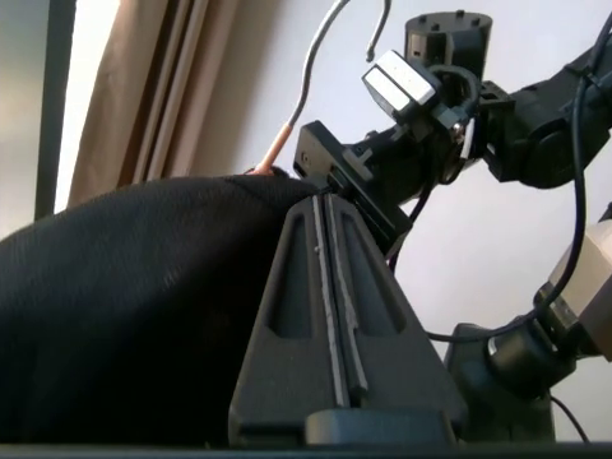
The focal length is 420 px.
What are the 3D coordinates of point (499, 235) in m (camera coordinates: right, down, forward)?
(0.527, 0.016, 1.142)

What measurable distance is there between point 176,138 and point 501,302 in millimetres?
1053

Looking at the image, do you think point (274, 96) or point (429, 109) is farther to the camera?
point (274, 96)

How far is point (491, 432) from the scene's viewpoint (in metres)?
0.470

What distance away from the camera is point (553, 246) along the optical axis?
110.3 cm

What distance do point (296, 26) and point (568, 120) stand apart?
2.943 feet

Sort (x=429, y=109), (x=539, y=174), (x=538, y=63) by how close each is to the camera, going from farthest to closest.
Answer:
(x=538, y=63)
(x=539, y=174)
(x=429, y=109)

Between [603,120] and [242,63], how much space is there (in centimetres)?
100.6

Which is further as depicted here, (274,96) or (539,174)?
(274,96)

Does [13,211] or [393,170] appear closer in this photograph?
[393,170]

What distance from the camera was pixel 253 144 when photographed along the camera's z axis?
1289mm

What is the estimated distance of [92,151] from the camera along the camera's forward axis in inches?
44.03

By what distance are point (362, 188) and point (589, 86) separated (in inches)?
9.31

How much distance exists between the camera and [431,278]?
1.268m

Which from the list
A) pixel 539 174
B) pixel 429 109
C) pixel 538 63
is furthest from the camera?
pixel 538 63

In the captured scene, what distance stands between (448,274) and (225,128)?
821 mm

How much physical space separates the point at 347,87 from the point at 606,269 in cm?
84.9

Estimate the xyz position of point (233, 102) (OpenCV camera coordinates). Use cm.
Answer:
(-22.1, -38.8, 125.0)

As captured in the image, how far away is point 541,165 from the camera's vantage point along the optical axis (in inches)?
15.47

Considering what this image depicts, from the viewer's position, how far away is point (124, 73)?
99.8 cm

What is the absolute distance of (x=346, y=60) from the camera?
3.659 feet

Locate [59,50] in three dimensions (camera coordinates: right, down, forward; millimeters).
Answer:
(-526, -383, 850)

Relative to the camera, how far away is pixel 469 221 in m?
1.155
